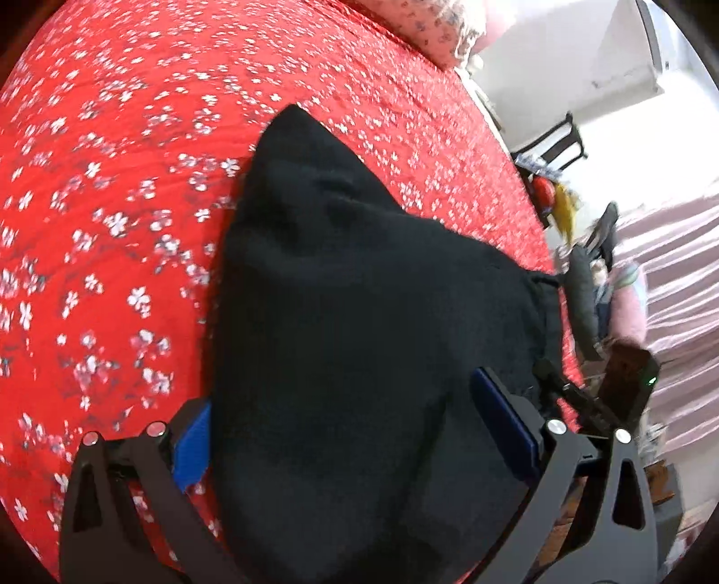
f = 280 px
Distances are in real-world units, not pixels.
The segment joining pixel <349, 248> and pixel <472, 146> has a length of 538 millimeters.
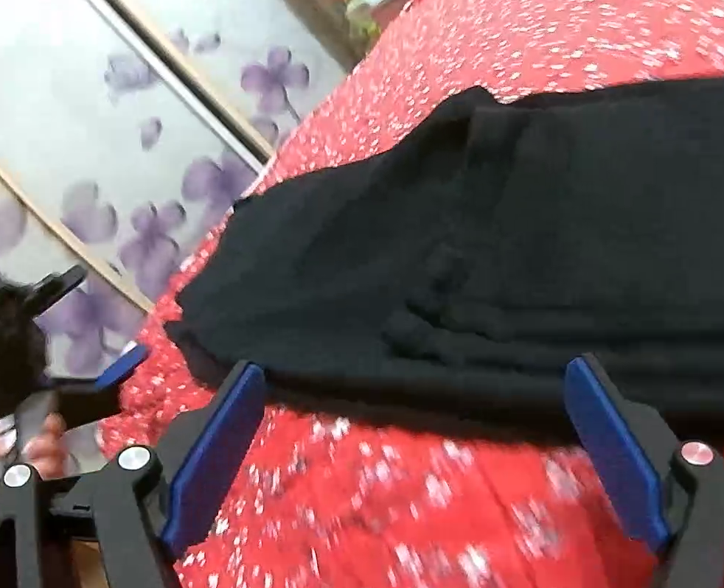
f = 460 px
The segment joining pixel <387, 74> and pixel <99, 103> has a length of 1280 millimeters.
